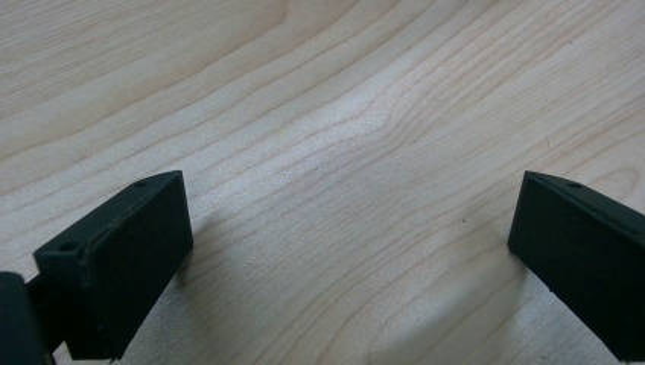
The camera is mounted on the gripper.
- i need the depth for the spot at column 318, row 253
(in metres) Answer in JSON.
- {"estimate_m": 0.140}
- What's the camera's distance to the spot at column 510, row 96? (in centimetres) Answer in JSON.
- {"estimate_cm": 17.2}
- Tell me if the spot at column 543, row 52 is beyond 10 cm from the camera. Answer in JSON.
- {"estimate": true}
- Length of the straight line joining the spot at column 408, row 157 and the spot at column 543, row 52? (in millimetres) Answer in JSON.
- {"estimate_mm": 106}
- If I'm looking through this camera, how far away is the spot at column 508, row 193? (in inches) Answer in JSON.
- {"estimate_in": 5.9}
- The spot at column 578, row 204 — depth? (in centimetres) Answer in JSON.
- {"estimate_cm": 8.1}
